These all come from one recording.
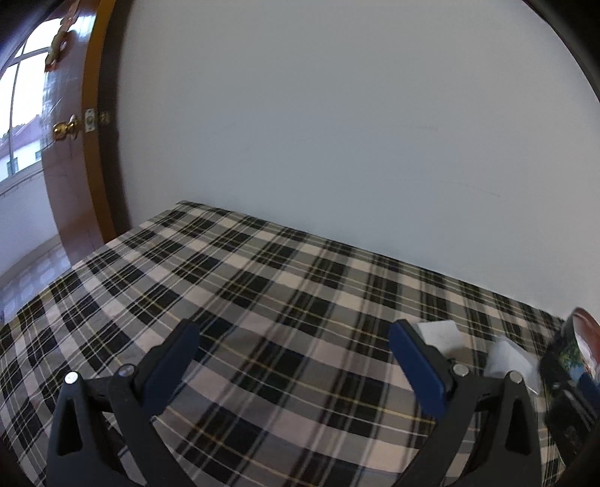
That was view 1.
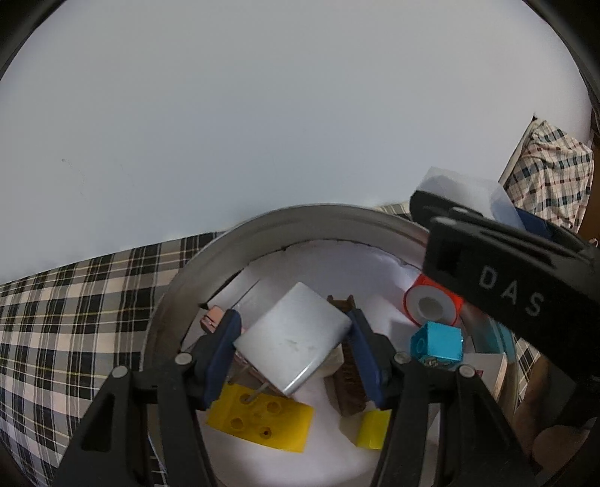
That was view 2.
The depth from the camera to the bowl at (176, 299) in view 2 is 13.9cm.
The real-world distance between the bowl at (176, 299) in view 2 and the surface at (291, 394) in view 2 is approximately 9.9cm.
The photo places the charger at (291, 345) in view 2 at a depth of 9.4cm.
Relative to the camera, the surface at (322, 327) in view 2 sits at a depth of 9.9cm.
